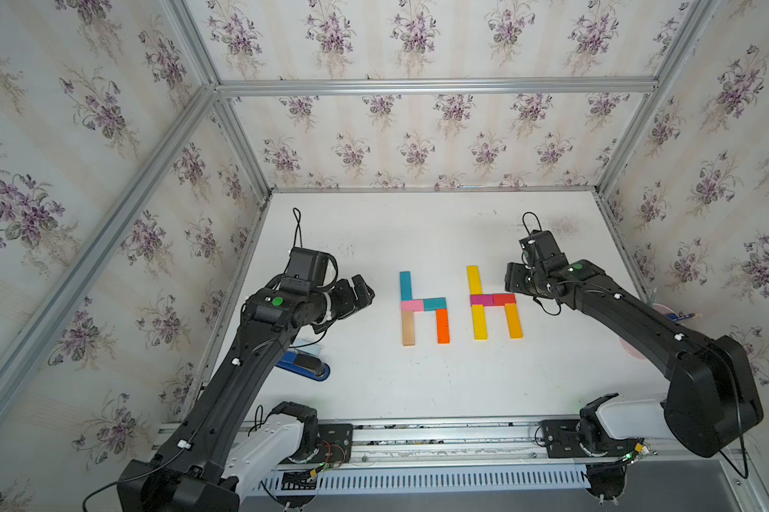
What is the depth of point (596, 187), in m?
1.275
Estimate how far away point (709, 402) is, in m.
0.418
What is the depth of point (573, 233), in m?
1.127
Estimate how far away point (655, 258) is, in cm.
103.5
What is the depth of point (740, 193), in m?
0.773
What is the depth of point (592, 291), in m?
0.568
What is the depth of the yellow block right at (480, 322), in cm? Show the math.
Actual size: about 10.0 cm
Edges: (480, 303), (480, 341)
Apparent size = 341 - 303 = 38 px
Focal length: about 360 px
Depth = focal length * actual size / apparent size = 360 * 10.0 / 38 = 94.7 cm
